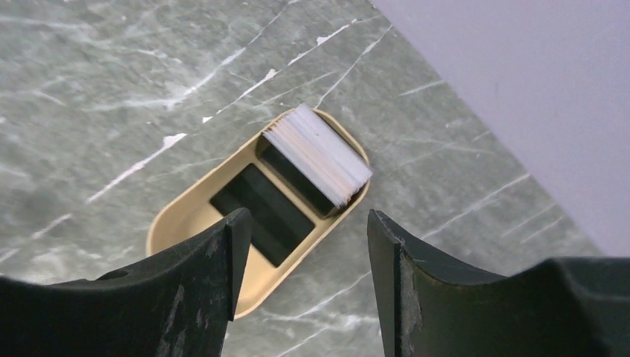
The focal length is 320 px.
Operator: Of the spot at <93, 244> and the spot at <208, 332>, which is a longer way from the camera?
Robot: spot at <93, 244>
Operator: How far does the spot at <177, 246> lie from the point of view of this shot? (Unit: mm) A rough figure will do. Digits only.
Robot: 99
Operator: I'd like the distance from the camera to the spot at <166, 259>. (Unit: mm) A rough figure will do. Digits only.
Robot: 87
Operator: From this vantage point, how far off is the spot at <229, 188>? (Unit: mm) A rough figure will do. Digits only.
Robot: 294
